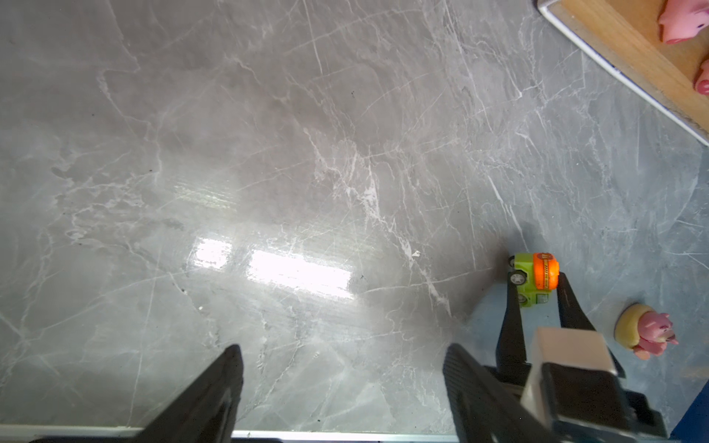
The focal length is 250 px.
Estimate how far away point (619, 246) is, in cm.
29.4
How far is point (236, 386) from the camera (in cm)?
8.8
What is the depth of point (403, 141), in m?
0.20
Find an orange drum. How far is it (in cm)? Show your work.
Pixel: (545, 262)
Edges: (546, 253), (546, 289)
Apparent size = 289 - 253 = 36 px
True size ~ 3.1 cm
Depth = focal length * true size / apparent size = 250 * 3.1 / 36 = 21.5 cm
